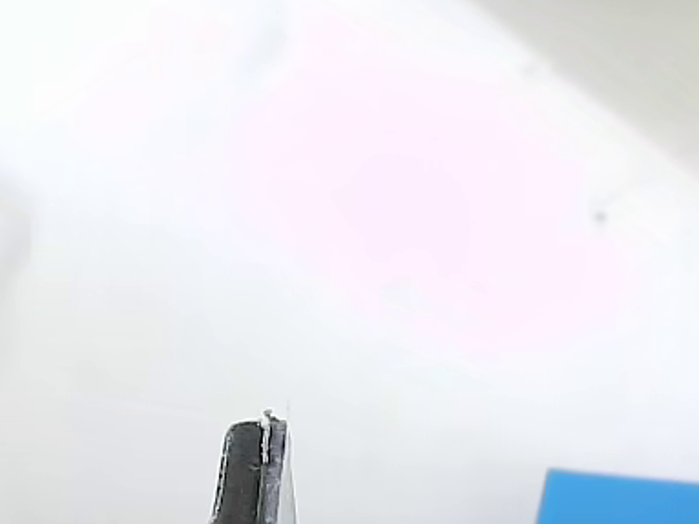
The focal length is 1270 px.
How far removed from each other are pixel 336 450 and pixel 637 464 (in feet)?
0.213

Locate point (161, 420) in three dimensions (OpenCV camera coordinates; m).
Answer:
(-0.044, 0.037, 0.287)

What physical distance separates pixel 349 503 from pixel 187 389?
0.167ft

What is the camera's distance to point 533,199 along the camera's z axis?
28.9 centimetres

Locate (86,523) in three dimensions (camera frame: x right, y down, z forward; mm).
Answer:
(-61, 60, 278)

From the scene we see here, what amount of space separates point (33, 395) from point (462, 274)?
0.359 feet

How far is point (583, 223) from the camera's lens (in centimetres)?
28.2

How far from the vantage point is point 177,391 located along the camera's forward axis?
28.9cm

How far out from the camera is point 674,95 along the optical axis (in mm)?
293

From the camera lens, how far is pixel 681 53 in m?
0.299

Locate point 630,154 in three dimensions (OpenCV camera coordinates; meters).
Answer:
(0.065, -0.025, 0.288)

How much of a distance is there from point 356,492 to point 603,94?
114 mm

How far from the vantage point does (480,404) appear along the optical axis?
265mm

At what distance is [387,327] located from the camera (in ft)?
0.926

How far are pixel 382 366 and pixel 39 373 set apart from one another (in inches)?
3.50

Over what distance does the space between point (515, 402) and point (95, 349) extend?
0.345ft

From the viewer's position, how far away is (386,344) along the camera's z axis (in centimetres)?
28.0

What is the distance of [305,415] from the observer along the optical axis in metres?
0.276
